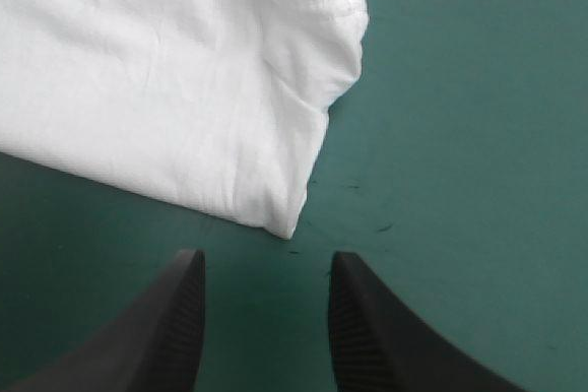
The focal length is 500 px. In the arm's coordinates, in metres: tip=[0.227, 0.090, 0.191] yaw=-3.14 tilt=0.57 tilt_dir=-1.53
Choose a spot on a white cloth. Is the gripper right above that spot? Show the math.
White cloth: at (167, 67)
Going straight down, the gripper lands at: (268, 274)
Gap right in the picture ≈ -0.052 m
Gap up in the picture ≈ 0.096 m
Picture right, in the arm's axes = (cos(yaw), sin(yaw)) = (cos(-3.14), sin(-3.14)) = (-1.000, -0.002)
Picture up, in the arm's axes = (-sin(yaw), cos(yaw)) = (0.002, -1.000)
Move = gap right × picture right + gap up × picture up = -0.052 × (-1.000, -0.002) + 0.096 × (0.002, -1.000) = (0.052, -0.096) m
Target = tip + move = (0.227, 0.090) + (0.052, -0.096) = (0.279, -0.006) m
Distance to move = √(0.052² + (-0.096)²) = 0.109 m
Lined up (within 0.02 m)? 0.109 ≥ 0.02, so no
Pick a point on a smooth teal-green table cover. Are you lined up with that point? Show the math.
Smooth teal-green table cover: at (451, 174)
Going straight down, the gripper lands at: (268, 274)
Gap right in the picture ≈ 0.084 m
Gap up in the picture ≈ 0.048 m
Picture right, in the arm's axes = (cos(yaw), sin(yaw)) = (cos(-3.14), sin(-3.14)) = (-1.000, -0.002)
Picture up, in the arm's axes = (-sin(yaw), cos(yaw)) = (0.002, -1.000)
Move = gap right × picture right + gap up × picture up = 0.084 × (-1.000, -0.002) + 0.048 × (0.002, -1.000) = (-0.084, -0.048) m
Target = tip + move = (0.227, 0.090) + (-0.084, -0.048) = (0.143, 0.042) m
Distance to move = √((-0.084)² + (-0.048)²) = 0.097 m
Lined up (within 0.02 m)? 0.097 ≥ 0.02, so no
